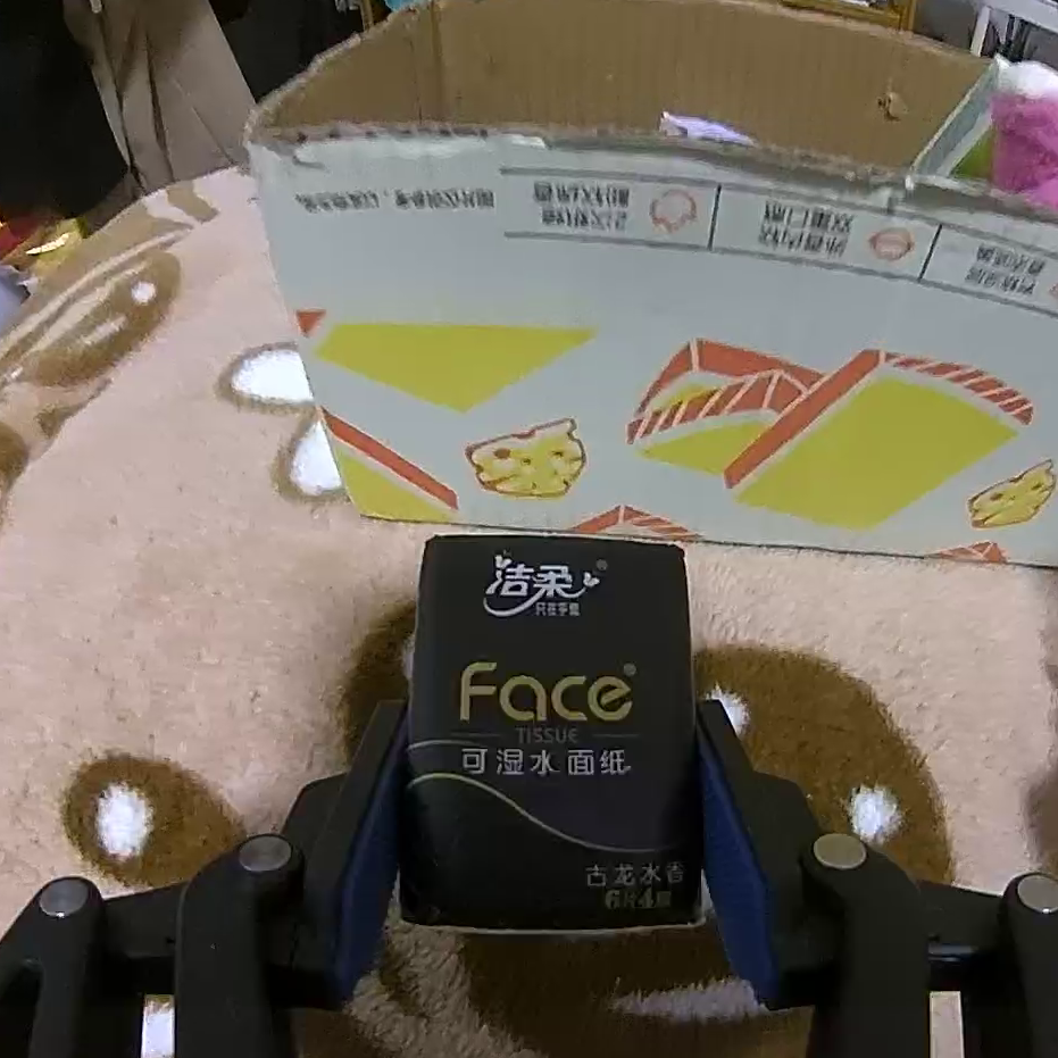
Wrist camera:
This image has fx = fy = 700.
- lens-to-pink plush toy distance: 108mm
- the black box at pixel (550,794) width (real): 44mm
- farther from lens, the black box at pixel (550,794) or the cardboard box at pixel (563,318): the cardboard box
